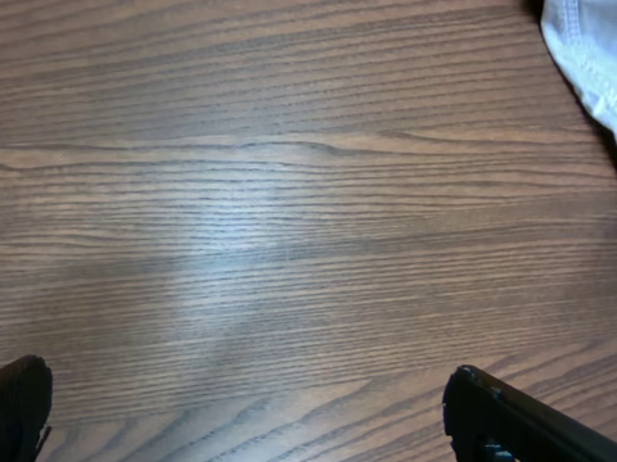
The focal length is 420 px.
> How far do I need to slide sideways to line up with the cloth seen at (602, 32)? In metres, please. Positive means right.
0.282
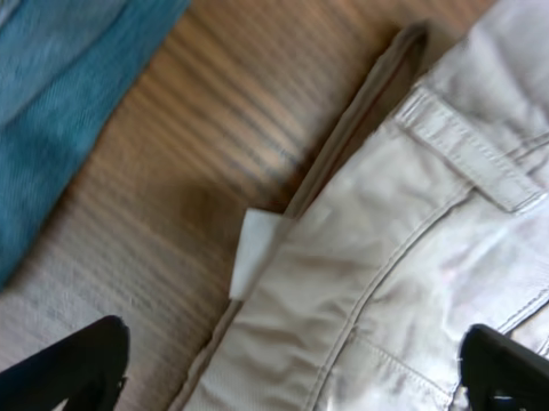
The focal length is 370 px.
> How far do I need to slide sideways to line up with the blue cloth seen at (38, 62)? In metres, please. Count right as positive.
-0.069
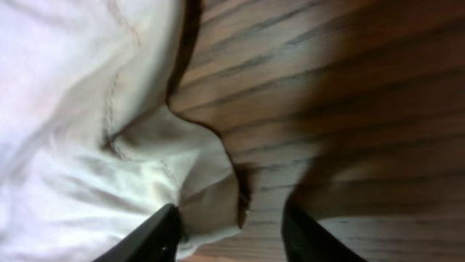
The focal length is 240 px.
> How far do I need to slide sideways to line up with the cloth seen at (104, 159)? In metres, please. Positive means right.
-0.060
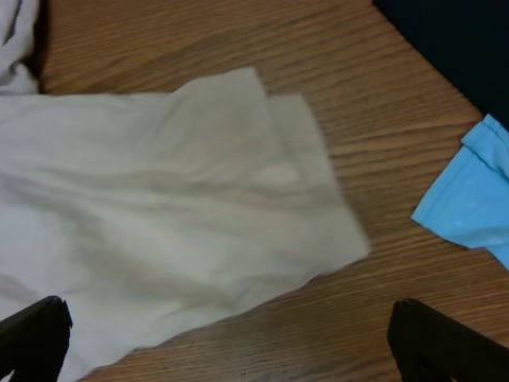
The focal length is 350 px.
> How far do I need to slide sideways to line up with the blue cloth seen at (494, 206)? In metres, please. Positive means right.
0.198
